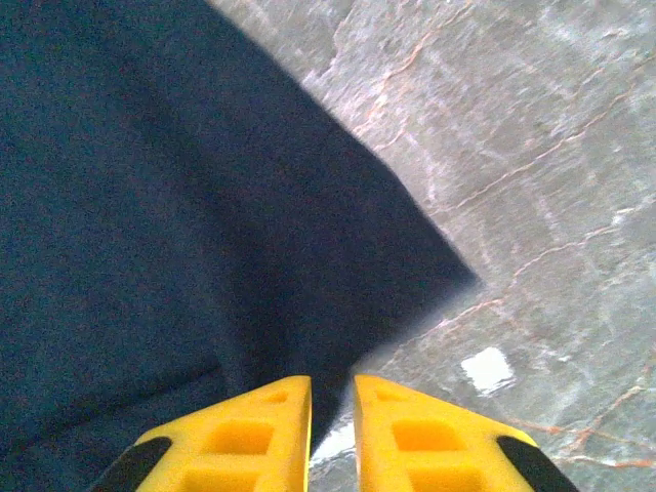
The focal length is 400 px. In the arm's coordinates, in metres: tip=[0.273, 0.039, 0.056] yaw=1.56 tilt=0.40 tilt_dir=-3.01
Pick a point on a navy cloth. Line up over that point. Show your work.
Navy cloth: at (208, 245)
Spot straight below the gripper: (340, 340)
Error right in the image ≈ -0.043 m
Error up in the image ≈ 0.032 m
Image right, in the arm's axes = (cos(yaw), sin(yaw)) = (cos(1.56), sin(1.56)) = (0.011, 1.000)
Image up, in the arm's axes = (-sin(yaw), cos(yaw)) = (-1.000, 0.011)
Move = error right * image right + error up * image up = -0.043 * (0.011, 1.000) + 0.032 * (-1.000, 0.011) = (-0.032, -0.043) m
Goal = tip + move = (0.273, 0.039) + (-0.032, -0.043) = (0.241, -0.004) m
Length of the move = sqrt((-0.032)^2 + (-0.043)^2) = 0.054 m
Lined up already (within 0.02 m)? 0.054 >= 0.02, so no
